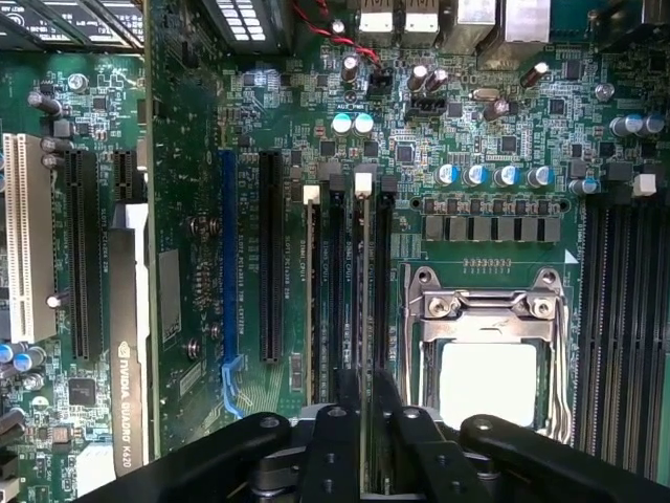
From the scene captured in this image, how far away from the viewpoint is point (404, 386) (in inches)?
7.23

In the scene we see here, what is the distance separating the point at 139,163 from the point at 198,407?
86 mm

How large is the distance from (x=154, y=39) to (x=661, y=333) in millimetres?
231

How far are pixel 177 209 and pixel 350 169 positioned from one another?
0.081 meters

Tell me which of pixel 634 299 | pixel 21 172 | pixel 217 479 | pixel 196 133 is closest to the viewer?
pixel 217 479

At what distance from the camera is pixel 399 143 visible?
0.588ft

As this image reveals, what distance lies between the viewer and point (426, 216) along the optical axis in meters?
0.177

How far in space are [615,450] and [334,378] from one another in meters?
0.135

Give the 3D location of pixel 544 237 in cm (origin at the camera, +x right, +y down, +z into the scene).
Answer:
(9.1, -0.8, 17.7)

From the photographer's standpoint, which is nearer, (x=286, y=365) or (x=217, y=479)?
(x=217, y=479)

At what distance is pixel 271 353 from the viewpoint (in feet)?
0.594

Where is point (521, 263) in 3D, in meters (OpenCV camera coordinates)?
(0.084, 0.003, 0.183)

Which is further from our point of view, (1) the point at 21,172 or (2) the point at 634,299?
(2) the point at 634,299

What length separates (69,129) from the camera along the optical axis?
0.176m

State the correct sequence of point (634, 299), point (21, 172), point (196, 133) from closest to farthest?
point (196, 133) < point (21, 172) < point (634, 299)

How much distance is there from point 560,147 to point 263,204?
133 millimetres

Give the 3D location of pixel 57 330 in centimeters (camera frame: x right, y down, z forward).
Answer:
(-12.4, 3.3, 18.3)

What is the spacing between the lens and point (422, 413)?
0.378 feet

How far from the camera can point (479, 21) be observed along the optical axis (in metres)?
0.150

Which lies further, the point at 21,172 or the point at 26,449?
the point at 26,449

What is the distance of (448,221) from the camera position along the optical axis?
178 mm

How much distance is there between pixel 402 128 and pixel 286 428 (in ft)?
0.430

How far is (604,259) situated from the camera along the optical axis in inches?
7.19
